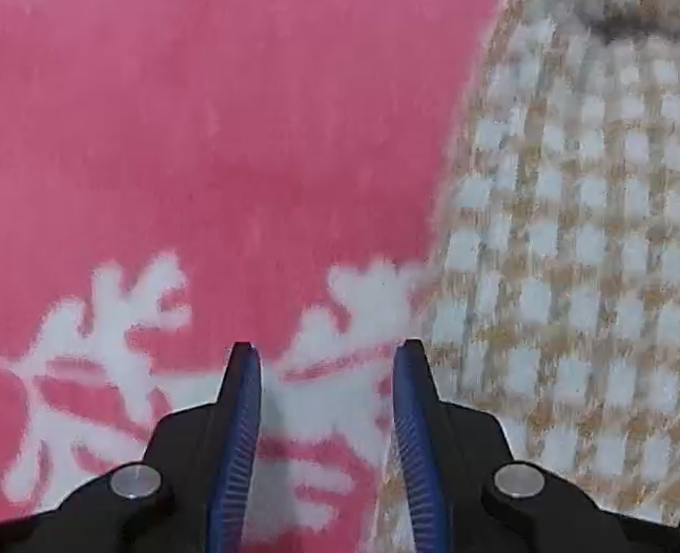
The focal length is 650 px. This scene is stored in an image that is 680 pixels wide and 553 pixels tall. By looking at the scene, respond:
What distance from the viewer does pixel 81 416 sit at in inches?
5.26

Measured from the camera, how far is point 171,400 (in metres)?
0.135

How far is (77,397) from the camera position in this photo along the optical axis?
0.136 metres

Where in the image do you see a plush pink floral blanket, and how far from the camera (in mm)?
(73, 29), 189 mm

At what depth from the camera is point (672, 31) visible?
15.9 cm

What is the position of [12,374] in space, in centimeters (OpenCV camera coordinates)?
(-7.8, 2.5, 13.9)

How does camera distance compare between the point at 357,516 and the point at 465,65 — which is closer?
the point at 357,516

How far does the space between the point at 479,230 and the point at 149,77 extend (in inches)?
4.26

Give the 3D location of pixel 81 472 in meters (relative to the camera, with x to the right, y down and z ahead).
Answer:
(-0.055, 0.044, 0.128)

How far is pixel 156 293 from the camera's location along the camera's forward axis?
0.482 ft

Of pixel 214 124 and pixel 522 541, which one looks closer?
pixel 522 541

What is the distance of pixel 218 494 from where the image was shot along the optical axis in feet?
0.274

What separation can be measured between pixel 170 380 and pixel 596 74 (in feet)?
0.417

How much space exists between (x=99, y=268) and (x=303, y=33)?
0.300ft

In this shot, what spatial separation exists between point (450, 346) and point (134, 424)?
69 millimetres

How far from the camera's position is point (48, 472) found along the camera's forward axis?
128 mm

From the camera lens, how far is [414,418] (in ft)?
0.331

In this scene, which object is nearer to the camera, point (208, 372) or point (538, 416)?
point (538, 416)
